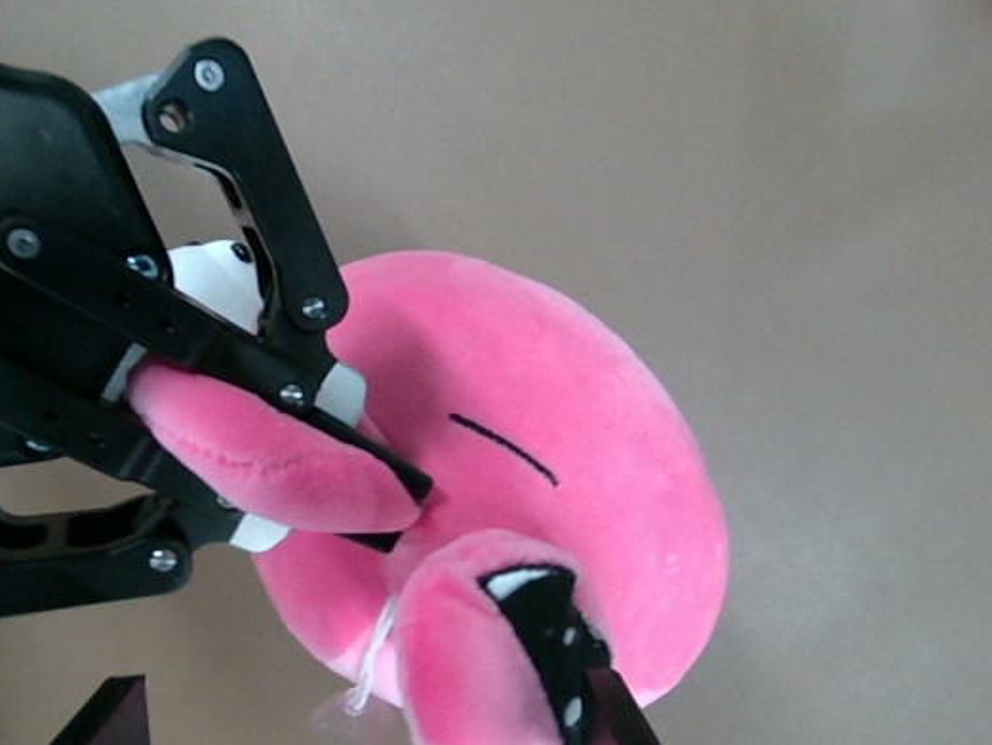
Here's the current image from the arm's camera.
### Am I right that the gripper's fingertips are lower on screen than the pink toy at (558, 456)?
Yes.

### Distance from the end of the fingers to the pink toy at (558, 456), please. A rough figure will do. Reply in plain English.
Close to 3 inches.

